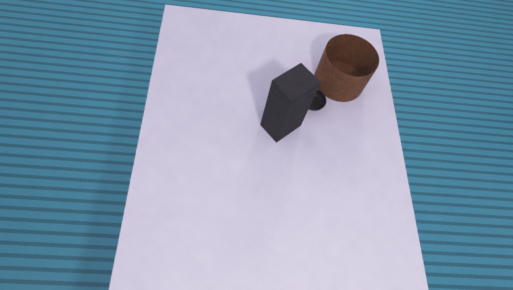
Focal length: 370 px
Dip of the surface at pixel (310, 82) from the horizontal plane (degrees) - 0 deg
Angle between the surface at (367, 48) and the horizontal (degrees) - 90 deg
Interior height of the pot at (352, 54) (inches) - 5.5 inches
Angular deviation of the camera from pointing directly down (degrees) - 29 deg
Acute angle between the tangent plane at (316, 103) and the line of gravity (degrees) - 89 deg
